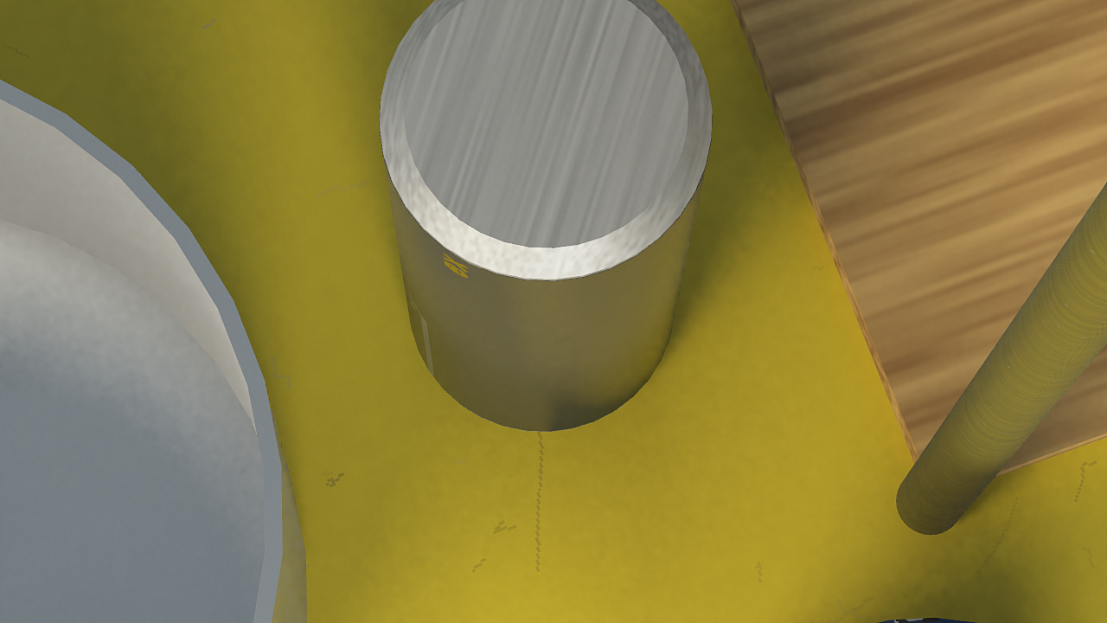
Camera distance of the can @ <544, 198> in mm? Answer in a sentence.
I'd estimate 481 millimetres.
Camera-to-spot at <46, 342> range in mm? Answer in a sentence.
Its depth is about 608 millimetres.
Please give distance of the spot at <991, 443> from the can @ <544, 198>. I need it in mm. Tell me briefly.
Straight line: 90 millimetres.
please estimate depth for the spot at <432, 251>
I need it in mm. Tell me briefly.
Depth: 494 millimetres.
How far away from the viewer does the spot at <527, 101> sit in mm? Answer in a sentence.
The spot at <527, 101> sits about 485 millimetres away.
